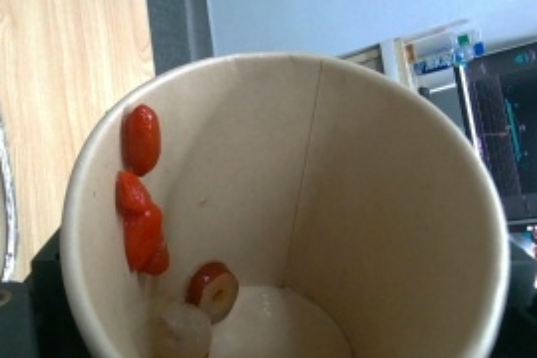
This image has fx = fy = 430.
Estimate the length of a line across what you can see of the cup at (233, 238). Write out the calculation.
True size ~ 7.1 cm
Opposite edges: (62, 238), (506, 238)
Size in pixels = 506 - 62 = 444 px
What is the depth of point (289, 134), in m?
0.115
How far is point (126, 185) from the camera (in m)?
0.089
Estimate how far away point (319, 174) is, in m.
0.121
